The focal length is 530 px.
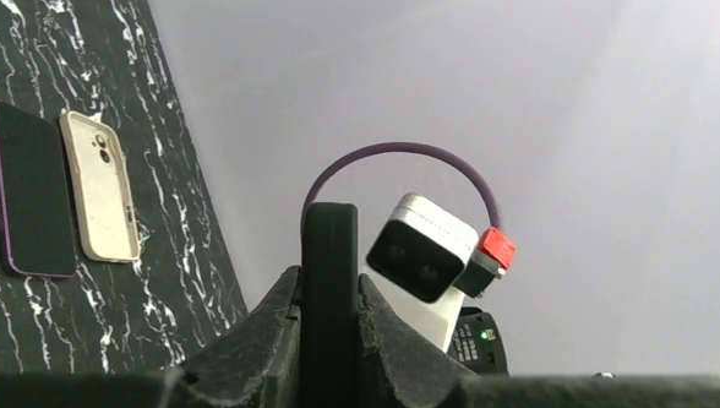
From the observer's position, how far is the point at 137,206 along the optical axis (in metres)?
0.585

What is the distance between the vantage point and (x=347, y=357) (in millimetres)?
108

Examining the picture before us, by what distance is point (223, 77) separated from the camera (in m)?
0.830

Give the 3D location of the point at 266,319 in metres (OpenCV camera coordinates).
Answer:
(-0.019, 0.023, 0.104)

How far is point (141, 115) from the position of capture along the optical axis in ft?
2.182

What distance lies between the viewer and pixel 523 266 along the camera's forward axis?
30.42 inches

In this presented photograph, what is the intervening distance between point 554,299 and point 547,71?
32.5 centimetres

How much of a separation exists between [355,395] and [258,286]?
0.735m

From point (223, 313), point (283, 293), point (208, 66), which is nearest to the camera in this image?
point (283, 293)

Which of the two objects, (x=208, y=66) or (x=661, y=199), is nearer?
(x=661, y=199)

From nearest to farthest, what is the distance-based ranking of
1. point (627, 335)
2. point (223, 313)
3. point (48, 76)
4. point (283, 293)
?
point (283, 293), point (48, 76), point (223, 313), point (627, 335)

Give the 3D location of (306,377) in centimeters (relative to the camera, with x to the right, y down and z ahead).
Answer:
(-1.1, 3.5, 10.5)

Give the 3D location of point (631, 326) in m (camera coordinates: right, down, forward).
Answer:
(0.382, 0.173, 0.755)

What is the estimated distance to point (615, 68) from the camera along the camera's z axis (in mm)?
754

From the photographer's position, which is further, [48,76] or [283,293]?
[48,76]

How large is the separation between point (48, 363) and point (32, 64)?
0.282 m

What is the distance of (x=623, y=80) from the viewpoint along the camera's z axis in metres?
0.752

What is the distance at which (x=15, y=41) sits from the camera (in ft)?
1.552

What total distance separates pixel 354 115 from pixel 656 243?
46.5cm

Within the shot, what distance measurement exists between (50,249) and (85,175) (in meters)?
0.102

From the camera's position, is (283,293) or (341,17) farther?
(341,17)

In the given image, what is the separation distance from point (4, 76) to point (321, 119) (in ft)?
1.456

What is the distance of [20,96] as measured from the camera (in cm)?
45.6
